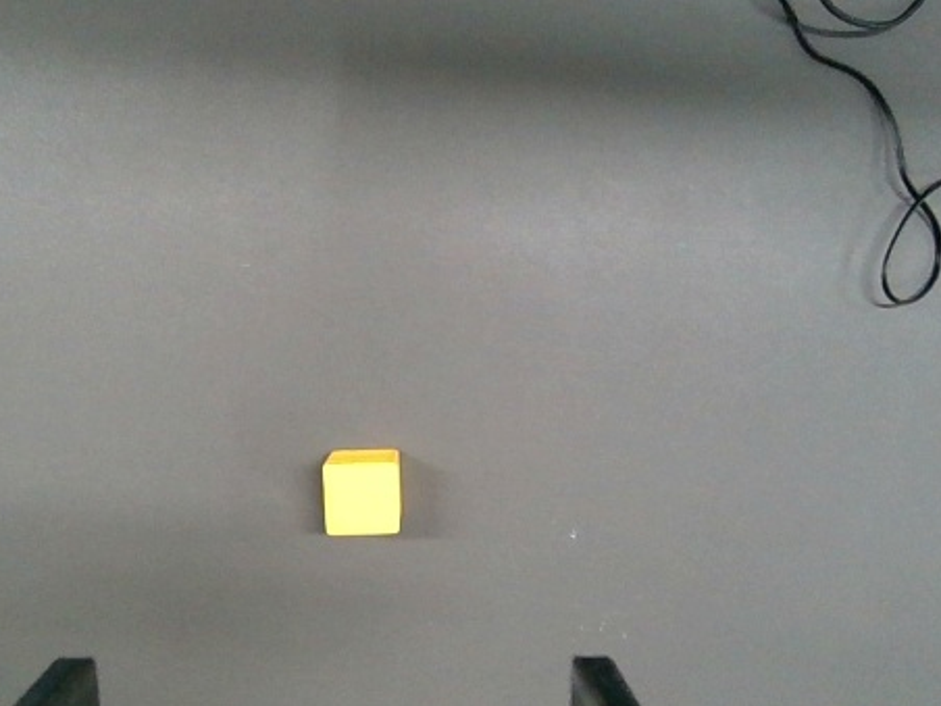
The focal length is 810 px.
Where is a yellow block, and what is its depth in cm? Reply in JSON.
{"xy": [363, 492], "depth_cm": 55.3}
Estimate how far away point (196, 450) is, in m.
0.604
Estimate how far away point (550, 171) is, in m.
0.565
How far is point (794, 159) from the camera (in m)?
0.555
